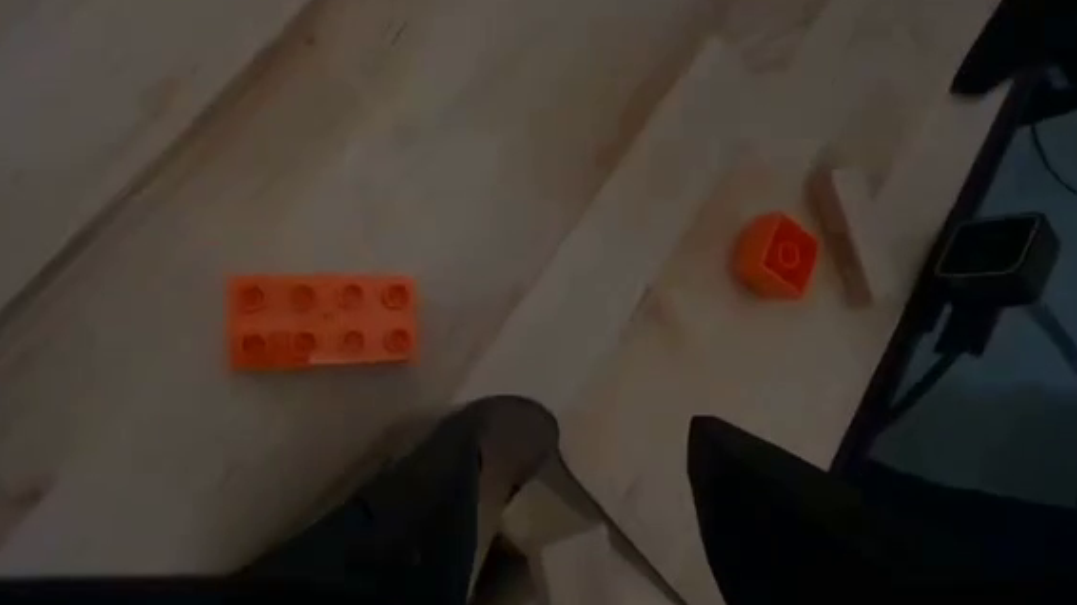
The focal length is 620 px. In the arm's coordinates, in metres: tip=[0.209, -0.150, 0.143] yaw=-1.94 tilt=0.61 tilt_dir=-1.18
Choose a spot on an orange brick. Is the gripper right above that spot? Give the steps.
Orange brick: pixel (309, 320)
Where the gripper would land: (386, 402)
Offset right in the image ≈ -0.032 m
Offset up in the image ≈ 0.030 m
Image right, in the arm's axes = (cos(yaw), sin(yaw)) = (cos(-1.94), sin(-1.94)) = (-0.361, -0.933)
Image up, in the arm's axes = (-sin(yaw), cos(yaw)) = (0.933, -0.361)
Move = offset right × image right + offset up × image up = -0.032 × (-0.361, -0.933) + 0.030 × (0.933, -0.361) = (0.040, 0.019) m
Goal = tip + move = (0.209, -0.150) + (0.040, 0.019) = (0.249, -0.131) m
Distance to move = √(0.040² + 0.019²) = 0.044 m
Lined up (within 0.02 m)? 0.044 ≥ 0.02, so no
